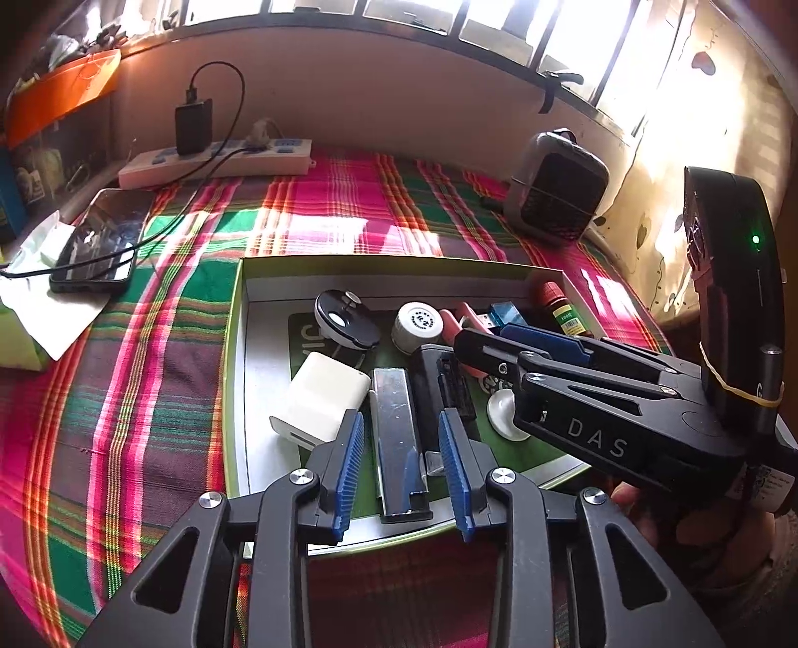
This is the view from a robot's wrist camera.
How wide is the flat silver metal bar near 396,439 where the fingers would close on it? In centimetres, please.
2.0 cm

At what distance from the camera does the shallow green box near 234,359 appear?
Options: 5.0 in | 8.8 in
5.0 in

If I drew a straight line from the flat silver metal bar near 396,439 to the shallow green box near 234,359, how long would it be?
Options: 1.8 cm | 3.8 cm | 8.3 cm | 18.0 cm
8.3 cm

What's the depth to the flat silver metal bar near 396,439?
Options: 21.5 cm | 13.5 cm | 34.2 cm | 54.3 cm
13.5 cm

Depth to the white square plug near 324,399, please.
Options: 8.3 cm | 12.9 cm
12.9 cm

